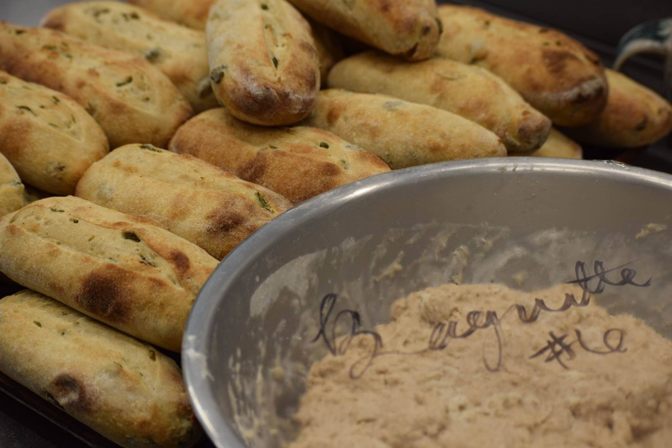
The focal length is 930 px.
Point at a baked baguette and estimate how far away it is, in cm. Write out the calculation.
Location: (447, 93)
Edges: (340, 61), (550, 125)
Span in the image = √((550 − 340)² + (125 − 61)²) = 220 px
Actual span ≈ 17.5 cm
Distance = focal length × actual span / span in the image = 930 × 17.5 / 220 = 74.0 cm
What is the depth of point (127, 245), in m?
0.59
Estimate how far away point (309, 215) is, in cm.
58.4
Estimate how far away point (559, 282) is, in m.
0.61
